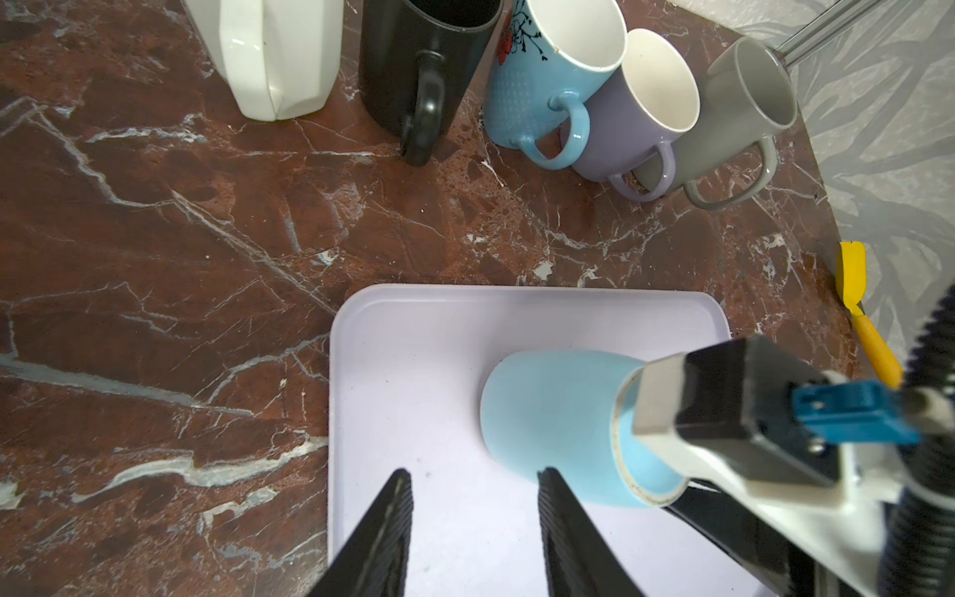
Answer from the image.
**Question:** If the robot visits the light blue mug at pixel column 558, row 399 first and then the grey mug at pixel column 747, row 98, which way does it travel between them, left or right?
**Answer:** right

**Question:** Is the light blue mug at pixel column 558, row 399 the wrong answer to 'which is more to the left in this image, the light blue mug at pixel column 558, row 399 or the grey mug at pixel column 747, row 98?'
**Answer:** no

**Question:** Which direction should the grey mug at pixel column 747, row 98 be pushed, toward the camera or away from the camera, so it ends up the same distance from the lens as the light blue mug at pixel column 558, row 399?
**Answer:** toward the camera

**Question:** Suppose a haze effect is added that grows stronger toward the top of the picture; which of the grey mug at pixel column 747, row 98 or the light blue mug at pixel column 558, row 399 looks hazier?
**Answer:** the grey mug

**Question:** If the two objects were slid sideways until they lined up along the camera's line of sight, which would be blocked from view, the grey mug at pixel column 747, row 98 or the light blue mug at pixel column 558, row 399?
**Answer:** the grey mug

**Question:** If you convert top-origin pixel y to y-up coordinates using y' = height - y, which has the smaller y', the light blue mug at pixel column 558, row 399 or the grey mug at pixel column 747, row 98?
**Answer:** the light blue mug

